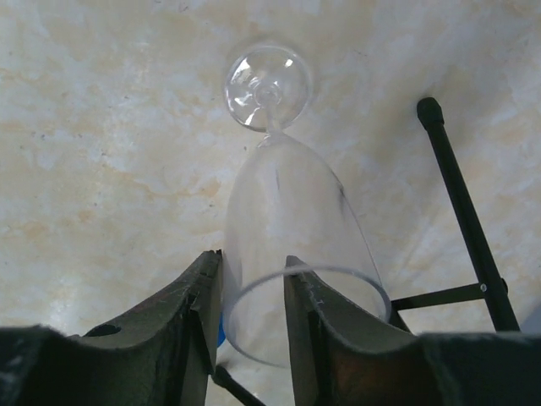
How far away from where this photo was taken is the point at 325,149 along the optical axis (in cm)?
32.3

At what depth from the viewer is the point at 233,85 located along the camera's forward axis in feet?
0.941

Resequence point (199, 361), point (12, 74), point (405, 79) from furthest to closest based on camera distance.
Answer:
point (405, 79), point (12, 74), point (199, 361)

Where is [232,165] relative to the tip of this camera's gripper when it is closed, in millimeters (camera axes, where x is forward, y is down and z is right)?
(167, -54, -24)

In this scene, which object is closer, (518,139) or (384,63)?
(384,63)

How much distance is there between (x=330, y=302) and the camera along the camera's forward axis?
90 millimetres

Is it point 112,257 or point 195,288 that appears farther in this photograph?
point 112,257

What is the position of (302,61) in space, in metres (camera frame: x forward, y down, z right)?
(0.287, -0.111, 0.025)

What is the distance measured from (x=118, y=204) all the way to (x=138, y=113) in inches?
3.25

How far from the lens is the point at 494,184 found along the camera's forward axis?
367 mm

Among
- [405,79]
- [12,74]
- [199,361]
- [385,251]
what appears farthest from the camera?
[385,251]

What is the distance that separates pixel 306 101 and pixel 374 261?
0.185 meters

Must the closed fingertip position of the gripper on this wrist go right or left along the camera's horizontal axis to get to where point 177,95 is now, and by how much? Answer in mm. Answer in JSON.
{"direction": "left", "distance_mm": 64}

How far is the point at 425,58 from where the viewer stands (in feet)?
0.989

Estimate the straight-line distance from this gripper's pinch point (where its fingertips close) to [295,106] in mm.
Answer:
186

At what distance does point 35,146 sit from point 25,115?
0.025 m

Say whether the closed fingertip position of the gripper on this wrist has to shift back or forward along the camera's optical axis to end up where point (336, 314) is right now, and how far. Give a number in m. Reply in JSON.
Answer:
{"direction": "back", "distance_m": 0.067}

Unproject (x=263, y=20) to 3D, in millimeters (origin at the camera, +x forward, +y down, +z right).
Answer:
(270, -135, -5)

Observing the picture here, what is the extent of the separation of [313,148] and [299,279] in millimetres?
228

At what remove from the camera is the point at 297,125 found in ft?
1.016

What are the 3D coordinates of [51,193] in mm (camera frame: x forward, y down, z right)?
(302, -8, -185)

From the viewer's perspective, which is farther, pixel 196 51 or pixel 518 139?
pixel 518 139

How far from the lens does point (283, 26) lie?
0.900 ft

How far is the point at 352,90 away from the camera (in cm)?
30.4

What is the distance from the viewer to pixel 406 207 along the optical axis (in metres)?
0.363

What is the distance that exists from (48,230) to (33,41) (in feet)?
0.508

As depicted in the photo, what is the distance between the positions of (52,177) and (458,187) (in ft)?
1.049
